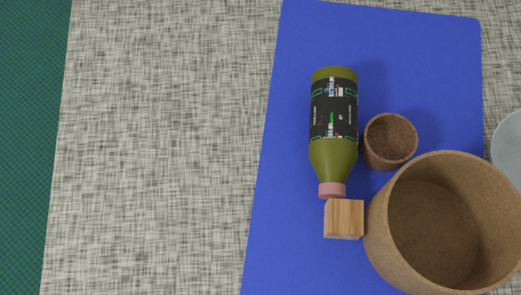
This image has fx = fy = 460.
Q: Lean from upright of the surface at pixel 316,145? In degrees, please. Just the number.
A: 41
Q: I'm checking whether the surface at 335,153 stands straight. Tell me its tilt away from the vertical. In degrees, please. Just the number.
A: 63
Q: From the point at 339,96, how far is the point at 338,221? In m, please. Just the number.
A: 0.139
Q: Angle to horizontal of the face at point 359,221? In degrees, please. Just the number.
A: 0
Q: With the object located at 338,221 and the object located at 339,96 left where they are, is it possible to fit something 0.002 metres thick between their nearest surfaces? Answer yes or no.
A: yes
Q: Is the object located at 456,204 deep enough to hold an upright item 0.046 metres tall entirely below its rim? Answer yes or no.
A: yes
